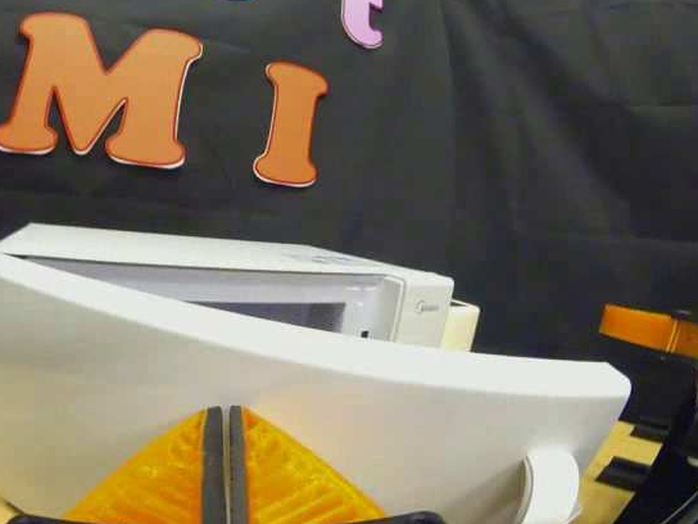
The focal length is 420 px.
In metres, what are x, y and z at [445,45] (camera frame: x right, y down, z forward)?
(0.396, -0.811, 1.222)

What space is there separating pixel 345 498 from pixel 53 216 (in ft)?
2.428

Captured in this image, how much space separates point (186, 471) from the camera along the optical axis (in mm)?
97

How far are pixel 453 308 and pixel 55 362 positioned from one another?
2.036 feet

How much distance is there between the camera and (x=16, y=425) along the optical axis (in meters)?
0.166

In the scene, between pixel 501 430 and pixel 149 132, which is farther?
pixel 149 132

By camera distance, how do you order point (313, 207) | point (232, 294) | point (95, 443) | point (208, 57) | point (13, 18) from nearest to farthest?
point (95, 443), point (232, 294), point (13, 18), point (208, 57), point (313, 207)

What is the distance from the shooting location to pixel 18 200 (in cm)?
54.1

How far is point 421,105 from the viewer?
1.152 meters

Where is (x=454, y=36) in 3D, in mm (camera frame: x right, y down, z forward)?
(459, -893, 1272)

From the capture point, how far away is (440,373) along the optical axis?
146mm

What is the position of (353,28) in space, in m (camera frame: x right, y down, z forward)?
(0.062, -0.706, 0.962)

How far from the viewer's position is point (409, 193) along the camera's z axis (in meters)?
1.148

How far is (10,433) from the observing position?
168 mm

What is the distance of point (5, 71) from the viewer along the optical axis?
463 mm

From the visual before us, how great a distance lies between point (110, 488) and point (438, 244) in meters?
1.218

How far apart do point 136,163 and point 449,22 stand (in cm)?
129.1

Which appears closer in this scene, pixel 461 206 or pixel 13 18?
pixel 13 18

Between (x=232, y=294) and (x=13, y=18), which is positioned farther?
(x=13, y=18)

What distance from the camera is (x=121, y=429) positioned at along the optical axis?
154 mm

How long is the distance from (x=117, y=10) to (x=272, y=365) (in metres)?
0.847

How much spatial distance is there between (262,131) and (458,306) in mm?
567

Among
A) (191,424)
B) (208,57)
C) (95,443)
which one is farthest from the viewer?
(208,57)
